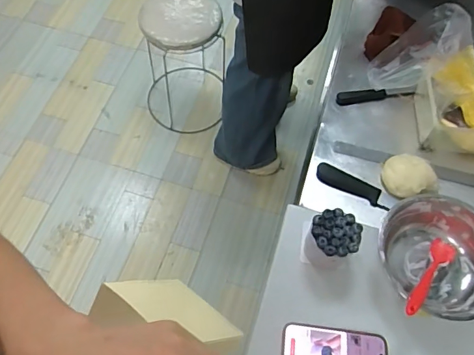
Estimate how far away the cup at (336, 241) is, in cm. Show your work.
Edge pixels: (304, 238), (361, 238)
Physical span: about 9.0 cm
Span in pixels = 361 - 304 = 57 px
Focal length: about 430 px
Depth = focal length * physical span / span in pixels = 430 * 9.0 / 57 = 67.9 cm
